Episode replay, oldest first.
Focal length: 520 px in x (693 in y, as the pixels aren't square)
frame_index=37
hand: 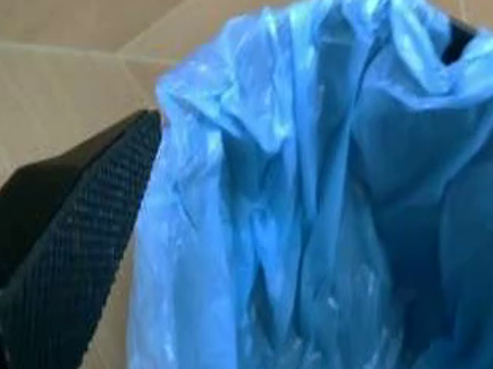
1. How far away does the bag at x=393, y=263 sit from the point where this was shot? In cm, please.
41.2
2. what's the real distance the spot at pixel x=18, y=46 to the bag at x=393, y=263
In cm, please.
43.1
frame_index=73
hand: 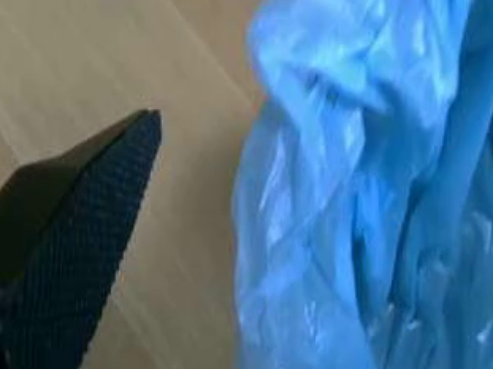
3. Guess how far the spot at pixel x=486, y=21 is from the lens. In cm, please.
18.9
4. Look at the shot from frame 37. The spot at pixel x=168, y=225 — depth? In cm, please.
24.5
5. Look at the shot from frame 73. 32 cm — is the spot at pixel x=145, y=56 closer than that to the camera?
No.
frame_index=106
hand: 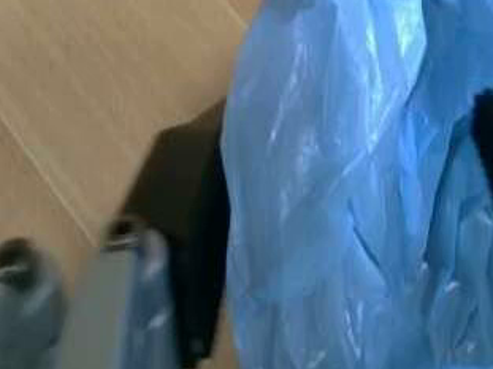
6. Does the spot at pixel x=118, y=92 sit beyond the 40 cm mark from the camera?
No.
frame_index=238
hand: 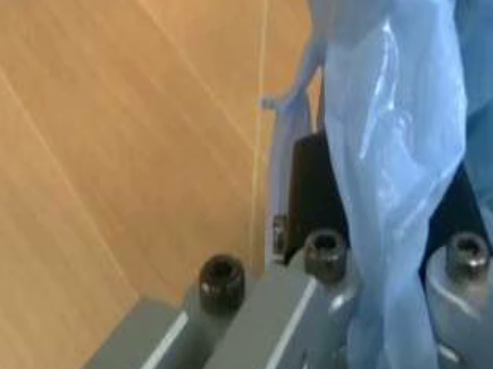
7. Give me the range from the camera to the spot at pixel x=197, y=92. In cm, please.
51.5
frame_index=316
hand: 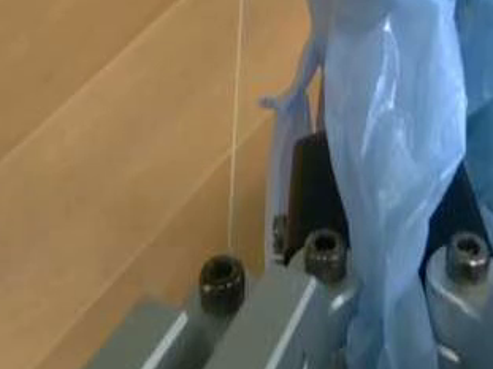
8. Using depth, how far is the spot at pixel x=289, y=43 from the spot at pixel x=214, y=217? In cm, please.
16.2
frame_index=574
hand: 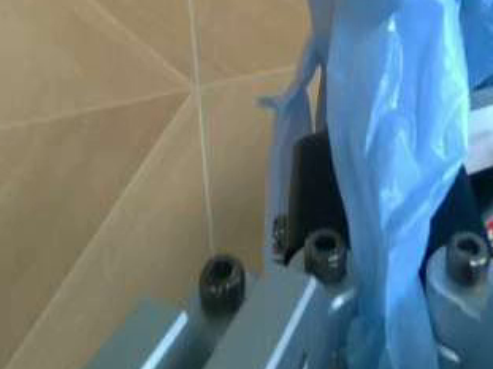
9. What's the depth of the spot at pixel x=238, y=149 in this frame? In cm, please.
48.8
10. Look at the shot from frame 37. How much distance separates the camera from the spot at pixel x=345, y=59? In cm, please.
29.6
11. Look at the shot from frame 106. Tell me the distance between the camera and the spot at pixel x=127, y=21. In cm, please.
34.5
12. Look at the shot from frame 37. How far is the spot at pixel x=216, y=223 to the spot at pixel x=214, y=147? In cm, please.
2.8
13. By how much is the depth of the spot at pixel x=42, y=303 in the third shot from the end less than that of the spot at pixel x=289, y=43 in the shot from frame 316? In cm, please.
8.0
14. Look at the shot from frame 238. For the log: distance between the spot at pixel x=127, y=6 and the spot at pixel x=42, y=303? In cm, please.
23.4
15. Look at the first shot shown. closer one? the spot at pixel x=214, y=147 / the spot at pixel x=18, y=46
spot at pixel x=214, y=147
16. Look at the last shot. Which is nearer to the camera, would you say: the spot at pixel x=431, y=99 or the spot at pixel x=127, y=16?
spot at pixel x=431, y=99
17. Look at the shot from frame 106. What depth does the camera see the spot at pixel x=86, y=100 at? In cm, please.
33.9
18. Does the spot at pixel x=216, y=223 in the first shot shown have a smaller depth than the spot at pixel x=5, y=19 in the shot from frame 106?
Yes.
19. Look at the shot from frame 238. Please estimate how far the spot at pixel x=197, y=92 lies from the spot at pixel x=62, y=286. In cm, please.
17.4
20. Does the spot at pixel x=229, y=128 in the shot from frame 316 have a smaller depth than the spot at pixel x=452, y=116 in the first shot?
No.
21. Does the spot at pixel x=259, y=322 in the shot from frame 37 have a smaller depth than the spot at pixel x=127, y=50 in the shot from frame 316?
Yes.
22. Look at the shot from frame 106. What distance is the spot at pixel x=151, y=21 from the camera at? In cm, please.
34.4
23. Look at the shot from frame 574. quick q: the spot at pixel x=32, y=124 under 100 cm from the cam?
Yes.
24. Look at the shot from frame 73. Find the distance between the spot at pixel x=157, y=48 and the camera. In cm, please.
40.5
